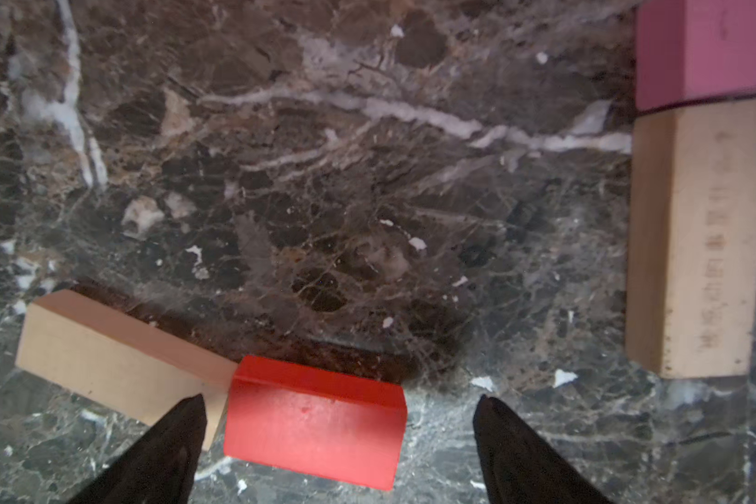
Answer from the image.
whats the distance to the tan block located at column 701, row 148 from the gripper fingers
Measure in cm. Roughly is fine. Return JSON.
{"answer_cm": 13}
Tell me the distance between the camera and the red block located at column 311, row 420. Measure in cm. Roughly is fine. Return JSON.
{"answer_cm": 10}
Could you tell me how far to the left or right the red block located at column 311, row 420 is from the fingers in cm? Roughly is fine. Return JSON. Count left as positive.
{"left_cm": 1}
